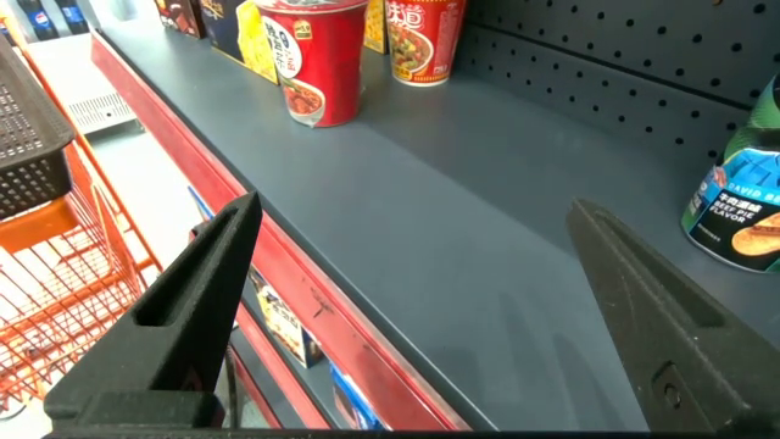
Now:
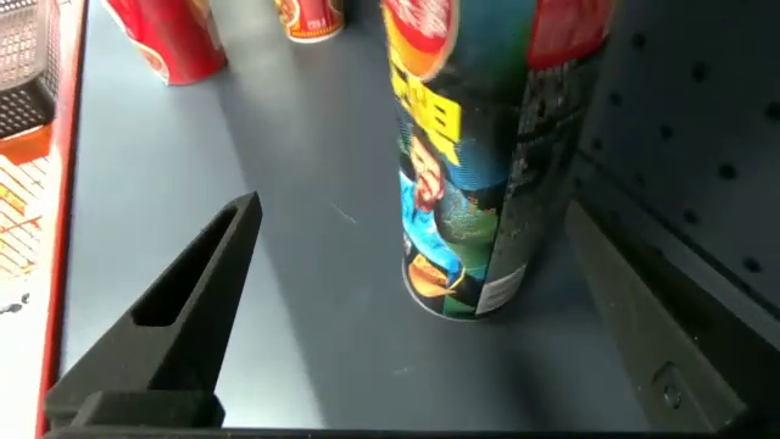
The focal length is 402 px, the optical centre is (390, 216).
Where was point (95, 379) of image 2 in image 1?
on the gripper
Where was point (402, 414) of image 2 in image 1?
[716, 286]
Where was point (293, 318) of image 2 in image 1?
hidden
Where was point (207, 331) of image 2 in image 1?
on the gripper
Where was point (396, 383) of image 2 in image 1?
[694, 269]
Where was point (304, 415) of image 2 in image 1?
hidden
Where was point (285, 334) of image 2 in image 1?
hidden
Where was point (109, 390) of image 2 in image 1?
on the gripper
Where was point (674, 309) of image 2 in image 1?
on the gripper
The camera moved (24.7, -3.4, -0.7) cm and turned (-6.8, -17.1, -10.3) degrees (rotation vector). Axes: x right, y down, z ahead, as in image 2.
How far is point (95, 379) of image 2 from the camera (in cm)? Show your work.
In image 1: it moves with the camera, so can't triangulate
Estimated depth ≈ 6.5 cm
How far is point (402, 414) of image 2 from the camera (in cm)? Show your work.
In image 1: (716, 286)
Lens distortion: small
Without the rotation = (716, 286) rotated by (6.8, 17.1, 10.3) degrees = (949, 344)
Parallax in x = 949 − 402 = 547 px
Pixels from centre = 949 − 390 = 559 px
Depth = (focal length × move right − pixels from centre × move ahead) / parallax = (402 × 24.7 − 559 × (-0.7)) / 547 = (9929.4 − (-391.3)) / 547 = 10320.7 / 547 = 18.9 cm
